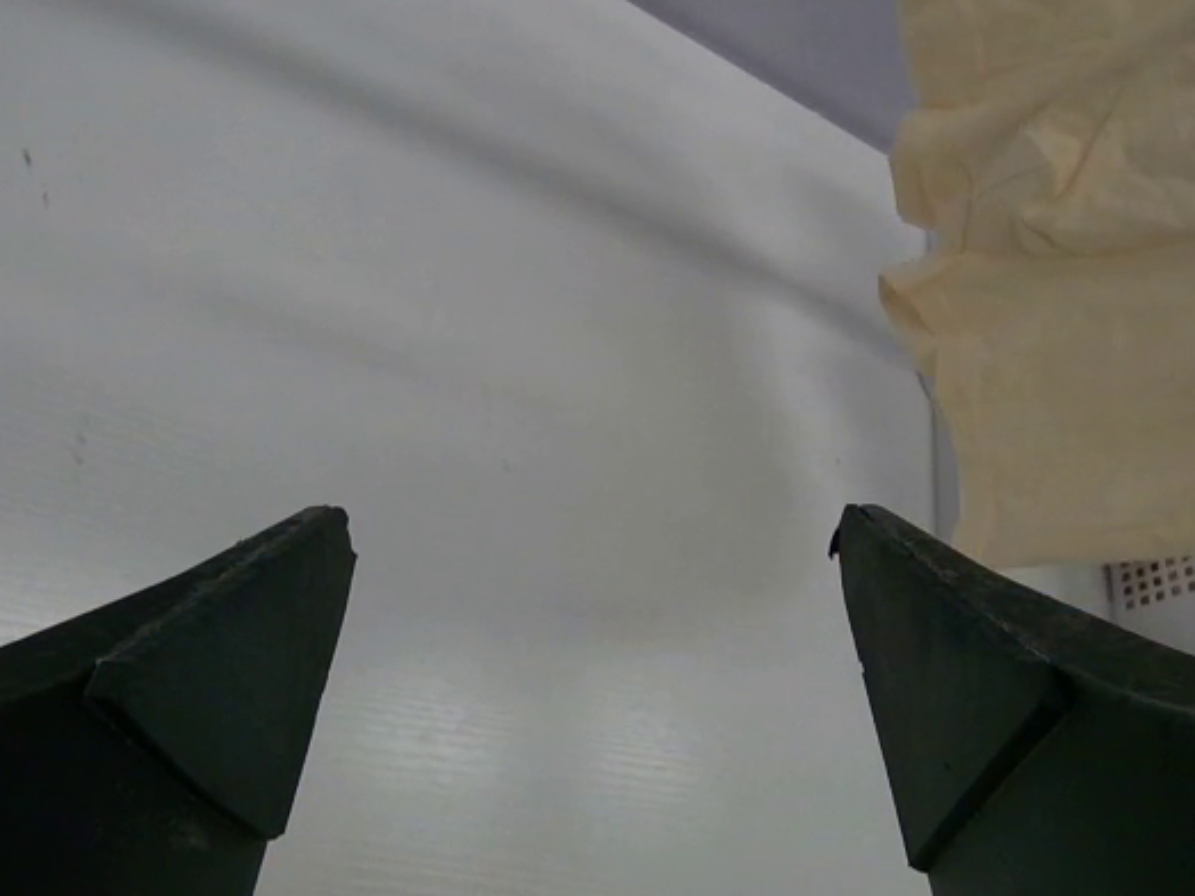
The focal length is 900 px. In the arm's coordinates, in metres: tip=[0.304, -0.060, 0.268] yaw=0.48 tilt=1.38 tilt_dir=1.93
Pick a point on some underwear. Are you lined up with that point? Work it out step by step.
Underwear: at (1125, 277)
Going straight down, the gripper lands at: (279, 715)
Offset right in the image ≈ 0.278 m
Offset up in the image ≈ 0.171 m
Image right, in the arm's axes = (cos(yaw), sin(yaw)) = (cos(0.48), sin(0.48)) = (0.887, 0.462)
Image up, in the arm's axes = (-sin(yaw), cos(yaw)) = (-0.462, 0.887)
Move = offset right × image right + offset up × image up = 0.278 × (0.887, 0.462) + 0.171 × (-0.462, 0.887) = (0.168, 0.280) m
New position = tip + move = (0.304, -0.060) + (0.168, 0.280) = (0.472, 0.220) m
Distance to move = √(0.168² + 0.280²) = 0.327 m
Lined up (within 0.02 m)? 0.327 ≥ 0.02, so no
